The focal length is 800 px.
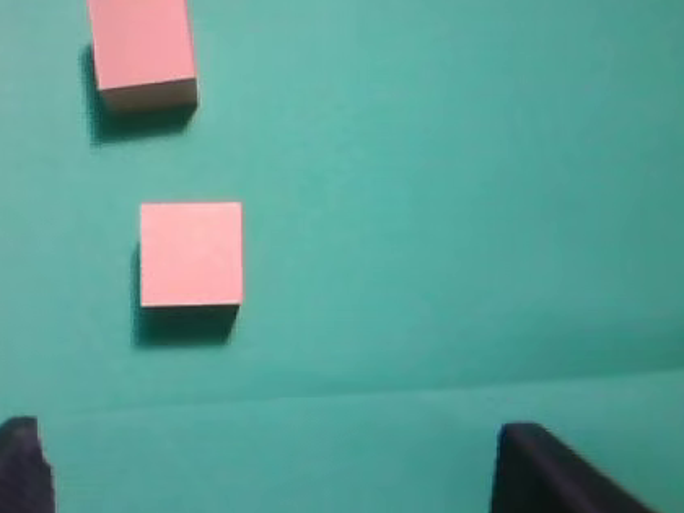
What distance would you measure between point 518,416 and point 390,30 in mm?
145

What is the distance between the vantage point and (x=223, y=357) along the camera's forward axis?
265 mm

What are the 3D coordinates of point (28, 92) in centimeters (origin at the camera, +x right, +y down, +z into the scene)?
(-10.6, -5.6, 26.4)

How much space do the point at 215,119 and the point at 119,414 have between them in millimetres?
105

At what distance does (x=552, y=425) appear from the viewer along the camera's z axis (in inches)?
11.30

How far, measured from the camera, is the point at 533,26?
0.30 m

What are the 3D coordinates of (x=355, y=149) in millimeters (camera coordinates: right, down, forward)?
(5, -39, 287)

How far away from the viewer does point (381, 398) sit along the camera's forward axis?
0.28m

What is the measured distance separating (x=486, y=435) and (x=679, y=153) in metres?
0.12

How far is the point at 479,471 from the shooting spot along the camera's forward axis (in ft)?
0.92

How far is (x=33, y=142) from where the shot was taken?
10.28 inches

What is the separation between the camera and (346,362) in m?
0.28

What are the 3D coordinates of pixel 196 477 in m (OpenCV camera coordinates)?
(-0.047, 0.072, 0.257)

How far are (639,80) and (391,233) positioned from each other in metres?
0.11

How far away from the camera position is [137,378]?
0.26 m

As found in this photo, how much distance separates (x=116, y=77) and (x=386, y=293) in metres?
0.12

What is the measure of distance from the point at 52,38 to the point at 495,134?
160 millimetres

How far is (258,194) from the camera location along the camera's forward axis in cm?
27.8
